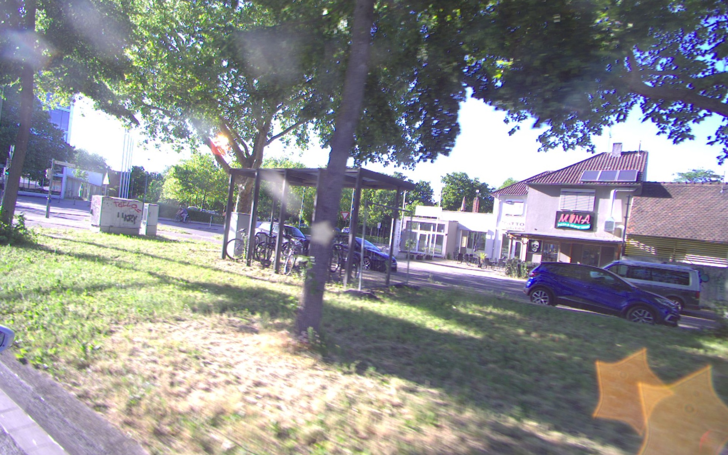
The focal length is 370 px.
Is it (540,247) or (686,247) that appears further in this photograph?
(540,247)

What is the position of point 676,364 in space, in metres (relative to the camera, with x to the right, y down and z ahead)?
(4.28, 1.68, 5.16)

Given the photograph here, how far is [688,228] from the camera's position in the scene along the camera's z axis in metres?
21.0

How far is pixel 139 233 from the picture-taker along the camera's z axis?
50.6ft

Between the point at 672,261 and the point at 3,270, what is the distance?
2528cm

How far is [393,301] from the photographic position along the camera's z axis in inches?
311

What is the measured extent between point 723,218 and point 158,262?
27.4 meters

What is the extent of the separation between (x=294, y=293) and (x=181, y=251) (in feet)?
20.1

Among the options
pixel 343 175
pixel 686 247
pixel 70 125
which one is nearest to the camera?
pixel 343 175

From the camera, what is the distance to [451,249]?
38312 mm

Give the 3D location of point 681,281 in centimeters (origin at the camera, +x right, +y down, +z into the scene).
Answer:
(1367, 181, 1617)

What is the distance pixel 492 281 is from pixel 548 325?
14.2 metres

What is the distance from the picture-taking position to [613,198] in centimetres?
2448

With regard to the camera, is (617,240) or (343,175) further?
(617,240)

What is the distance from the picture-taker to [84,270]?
6729mm

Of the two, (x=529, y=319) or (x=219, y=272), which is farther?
(x=219, y=272)

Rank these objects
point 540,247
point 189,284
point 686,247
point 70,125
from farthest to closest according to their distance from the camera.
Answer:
1. point 70,125
2. point 540,247
3. point 686,247
4. point 189,284

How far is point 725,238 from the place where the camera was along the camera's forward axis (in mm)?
19675

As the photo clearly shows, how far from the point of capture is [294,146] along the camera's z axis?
2753 centimetres

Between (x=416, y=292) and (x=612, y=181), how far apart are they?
21.9 meters

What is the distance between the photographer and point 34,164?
5210cm

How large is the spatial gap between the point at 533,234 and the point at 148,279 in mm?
23480

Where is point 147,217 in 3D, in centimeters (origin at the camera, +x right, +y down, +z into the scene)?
(-914, -81, 1567)
